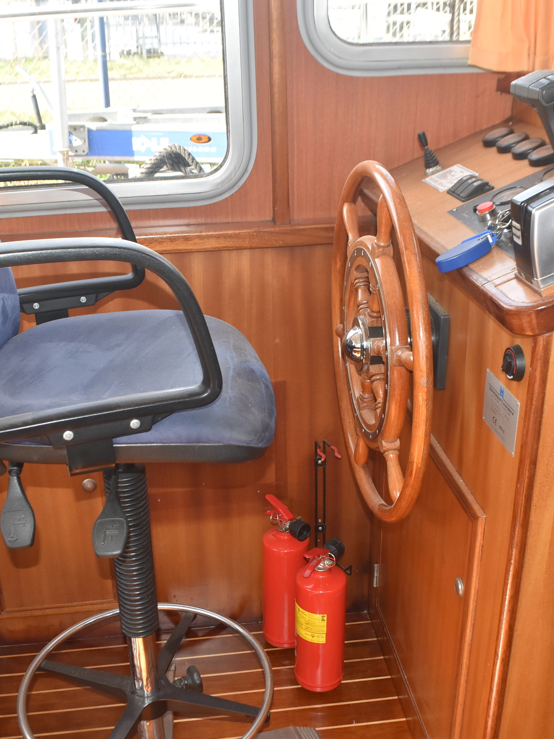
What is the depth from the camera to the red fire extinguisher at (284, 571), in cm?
198.4
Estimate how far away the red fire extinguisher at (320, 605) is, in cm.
184.1
